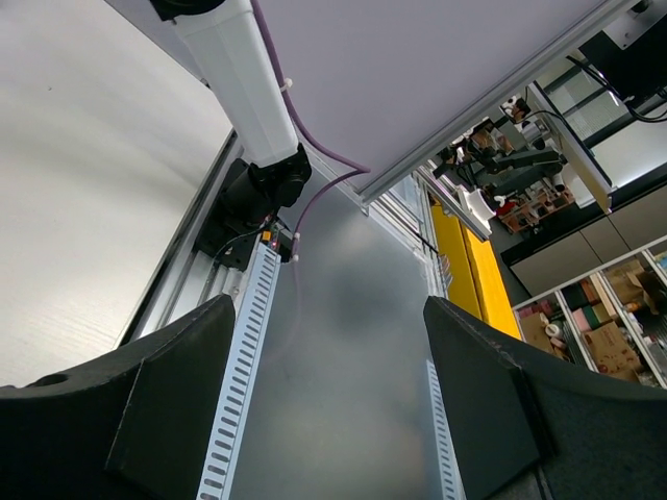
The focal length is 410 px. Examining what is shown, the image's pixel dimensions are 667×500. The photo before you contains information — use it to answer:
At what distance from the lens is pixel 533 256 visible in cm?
481.2

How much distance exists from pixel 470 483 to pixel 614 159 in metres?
5.597

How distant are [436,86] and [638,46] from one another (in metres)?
0.373

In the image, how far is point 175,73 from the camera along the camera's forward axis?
631mm

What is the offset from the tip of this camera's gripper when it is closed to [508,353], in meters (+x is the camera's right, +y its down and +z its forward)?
(0.041, 0.003, -0.059)

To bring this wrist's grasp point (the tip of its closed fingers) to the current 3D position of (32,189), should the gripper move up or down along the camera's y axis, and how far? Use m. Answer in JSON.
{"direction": "up", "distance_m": 0.079}

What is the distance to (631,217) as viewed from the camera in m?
4.259

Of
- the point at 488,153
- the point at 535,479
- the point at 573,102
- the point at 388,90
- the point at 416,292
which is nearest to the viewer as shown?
the point at 535,479

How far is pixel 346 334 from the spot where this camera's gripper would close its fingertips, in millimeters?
459

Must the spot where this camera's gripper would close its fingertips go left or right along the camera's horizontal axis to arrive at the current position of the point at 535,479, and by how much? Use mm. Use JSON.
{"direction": "right", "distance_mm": 38}

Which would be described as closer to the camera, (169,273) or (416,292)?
(169,273)

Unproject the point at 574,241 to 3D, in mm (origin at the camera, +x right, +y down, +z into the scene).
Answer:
(2702, -142, 4542)

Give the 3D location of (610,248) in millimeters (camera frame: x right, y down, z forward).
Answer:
(3002, -58, 4386)

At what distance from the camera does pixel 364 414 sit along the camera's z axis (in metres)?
0.535

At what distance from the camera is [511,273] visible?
4.929 metres

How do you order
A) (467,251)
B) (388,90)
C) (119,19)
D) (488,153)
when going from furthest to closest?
(467,251) → (488,153) → (388,90) → (119,19)

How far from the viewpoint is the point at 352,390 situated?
1.781 ft

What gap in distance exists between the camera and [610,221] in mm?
4343

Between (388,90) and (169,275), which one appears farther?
(388,90)

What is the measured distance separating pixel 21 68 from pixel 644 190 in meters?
5.445

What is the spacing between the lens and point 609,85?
0.764 meters

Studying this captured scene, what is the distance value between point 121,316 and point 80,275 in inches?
1.98

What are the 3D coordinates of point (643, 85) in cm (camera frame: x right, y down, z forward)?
(55.9, -30.5, 72.9)

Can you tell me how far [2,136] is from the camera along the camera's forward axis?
37.4cm

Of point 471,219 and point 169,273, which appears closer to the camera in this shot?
point 169,273

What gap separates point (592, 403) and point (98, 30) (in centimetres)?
69.3

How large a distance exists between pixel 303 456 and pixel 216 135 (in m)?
0.467
